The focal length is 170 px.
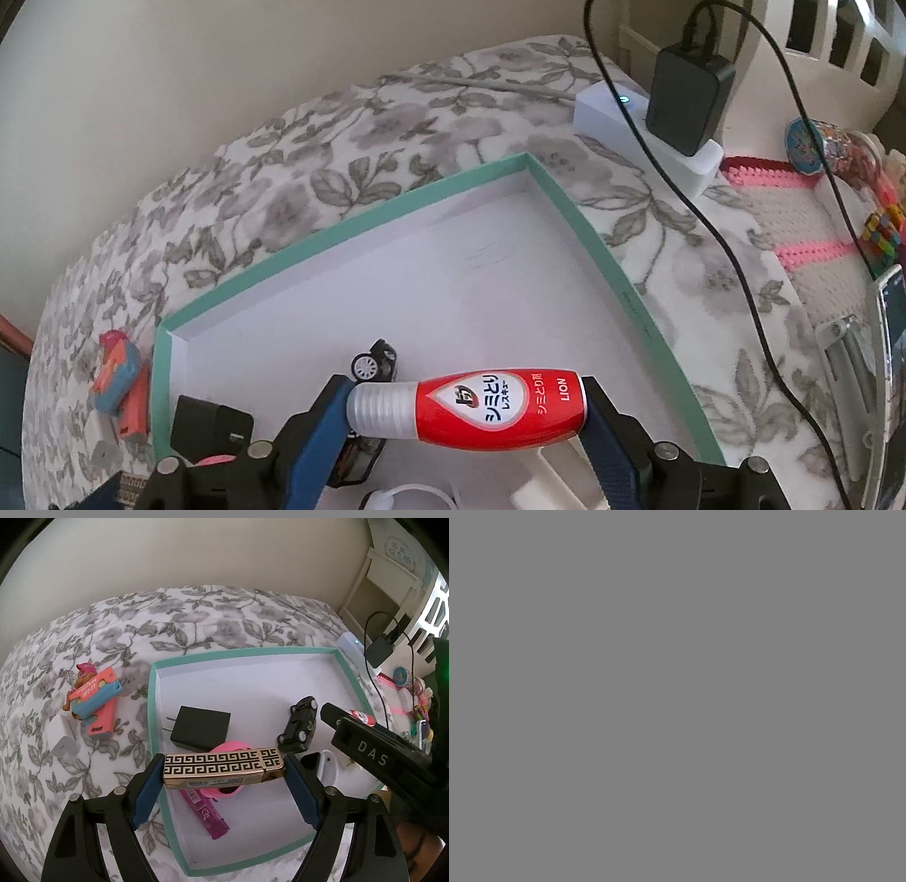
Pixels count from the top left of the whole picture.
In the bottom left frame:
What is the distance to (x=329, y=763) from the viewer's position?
0.170 m

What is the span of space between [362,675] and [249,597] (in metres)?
0.301

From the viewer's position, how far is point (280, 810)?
15.4cm

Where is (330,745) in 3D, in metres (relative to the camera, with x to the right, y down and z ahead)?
(0.137, 0.046, 0.189)

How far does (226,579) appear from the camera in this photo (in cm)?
36.2

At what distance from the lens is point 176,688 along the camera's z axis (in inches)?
8.11

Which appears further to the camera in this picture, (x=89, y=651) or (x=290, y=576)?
(x=290, y=576)

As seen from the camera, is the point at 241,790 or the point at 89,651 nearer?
the point at 241,790

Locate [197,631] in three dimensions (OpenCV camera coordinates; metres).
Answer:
(-0.041, -0.125, 0.249)

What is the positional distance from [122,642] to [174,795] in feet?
0.810

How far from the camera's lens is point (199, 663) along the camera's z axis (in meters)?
0.209

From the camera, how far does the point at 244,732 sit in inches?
7.44

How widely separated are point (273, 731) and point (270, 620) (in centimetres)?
22.4

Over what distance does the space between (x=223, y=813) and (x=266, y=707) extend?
130 millimetres

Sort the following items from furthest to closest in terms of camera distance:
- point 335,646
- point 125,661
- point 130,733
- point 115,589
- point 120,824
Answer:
point 115,589
point 335,646
point 125,661
point 130,733
point 120,824

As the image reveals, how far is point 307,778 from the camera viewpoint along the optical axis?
0.264 feet

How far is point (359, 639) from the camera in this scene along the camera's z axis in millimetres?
371
